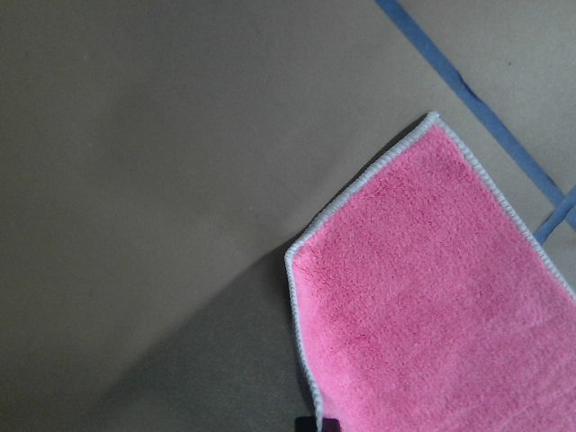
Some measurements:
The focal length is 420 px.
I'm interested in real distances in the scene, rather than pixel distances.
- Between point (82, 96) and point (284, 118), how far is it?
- ~106mm
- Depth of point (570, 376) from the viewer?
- I'd say 275mm.
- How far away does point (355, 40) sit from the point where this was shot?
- That's 240mm.
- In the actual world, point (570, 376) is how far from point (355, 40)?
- 257mm or so.
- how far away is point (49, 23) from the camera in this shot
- About 210mm.
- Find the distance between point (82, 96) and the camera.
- Around 215mm.
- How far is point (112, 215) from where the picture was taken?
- Depth: 223mm.
